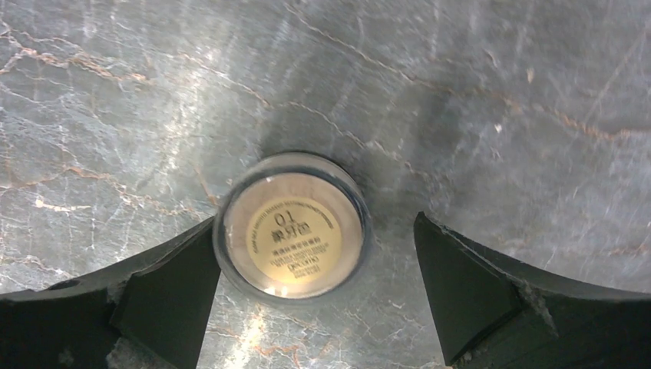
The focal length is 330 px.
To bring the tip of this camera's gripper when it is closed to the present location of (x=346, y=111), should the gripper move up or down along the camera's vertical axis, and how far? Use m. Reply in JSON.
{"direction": "up", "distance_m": 0.048}

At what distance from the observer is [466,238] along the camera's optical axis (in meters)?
0.112

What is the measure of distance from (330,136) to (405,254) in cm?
6.7

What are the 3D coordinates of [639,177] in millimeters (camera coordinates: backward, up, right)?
(-151, 3, 145)

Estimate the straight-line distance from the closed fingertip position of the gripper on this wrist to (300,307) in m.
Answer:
0.050

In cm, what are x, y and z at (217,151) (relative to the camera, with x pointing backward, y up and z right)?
(-14.5, 1.5, -4.6)

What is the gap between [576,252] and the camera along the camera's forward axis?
0.161 meters

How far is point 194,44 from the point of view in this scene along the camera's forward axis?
0.132 metres

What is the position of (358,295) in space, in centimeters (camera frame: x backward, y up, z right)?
(-16.6, -5.5, 1.8)

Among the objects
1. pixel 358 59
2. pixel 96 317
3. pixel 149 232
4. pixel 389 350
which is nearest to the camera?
pixel 96 317

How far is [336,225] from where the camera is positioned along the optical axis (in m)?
0.123

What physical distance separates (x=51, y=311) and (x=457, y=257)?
0.326 feet

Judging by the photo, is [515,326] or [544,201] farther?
[544,201]

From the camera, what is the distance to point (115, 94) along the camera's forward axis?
0.450 feet

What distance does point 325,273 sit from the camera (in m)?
0.127

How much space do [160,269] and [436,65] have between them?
0.408 feet

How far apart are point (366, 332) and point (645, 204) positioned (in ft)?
0.480

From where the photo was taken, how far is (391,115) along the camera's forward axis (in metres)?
0.141

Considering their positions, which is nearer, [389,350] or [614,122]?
[614,122]

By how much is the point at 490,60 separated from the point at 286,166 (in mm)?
95

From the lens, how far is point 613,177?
0.494 ft

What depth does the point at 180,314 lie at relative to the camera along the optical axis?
0.101 m

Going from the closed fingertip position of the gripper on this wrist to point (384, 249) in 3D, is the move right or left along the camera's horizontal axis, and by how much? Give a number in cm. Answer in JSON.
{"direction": "right", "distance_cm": 3.1}

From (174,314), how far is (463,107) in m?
0.133

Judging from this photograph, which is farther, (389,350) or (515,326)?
(389,350)

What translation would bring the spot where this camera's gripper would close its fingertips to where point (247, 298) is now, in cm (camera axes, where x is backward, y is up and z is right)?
(-1.6, -4.0, -3.7)

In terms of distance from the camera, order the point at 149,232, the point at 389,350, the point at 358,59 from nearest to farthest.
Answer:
the point at 358,59 → the point at 149,232 → the point at 389,350
